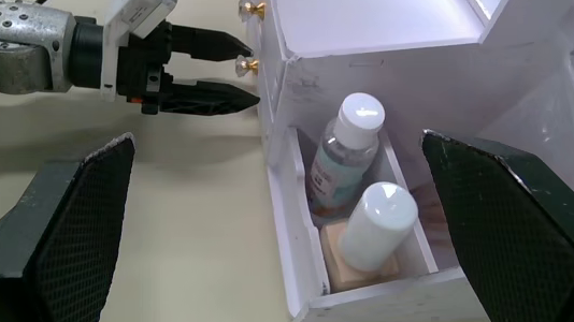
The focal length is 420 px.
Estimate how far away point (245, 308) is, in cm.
24.1
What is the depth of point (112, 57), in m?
0.269
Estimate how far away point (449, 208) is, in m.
0.092
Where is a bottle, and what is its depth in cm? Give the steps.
Location: (347, 148)
Opposite edges: (318, 150), (366, 169)
Size in pixels = sqrt((366 - 318)**2 + (169 - 150)**2) = 52 px
Physical size ~ 2.7 cm
Depth = focal length * physical size / size in pixels = 420 * 2.7 / 52 = 21.8 cm
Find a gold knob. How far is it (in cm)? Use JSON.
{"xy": [249, 9], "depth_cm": 28.5}
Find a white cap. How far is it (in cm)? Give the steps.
Location: (360, 120)
Opposite edges: (350, 147), (369, 94)
Size in pixels = sqrt((369 - 350)**2 + (147 - 94)**2) = 56 px
Physical size ~ 2.8 cm
Depth = focal length * physical size / size in pixels = 420 * 2.8 / 56 = 21.0 cm
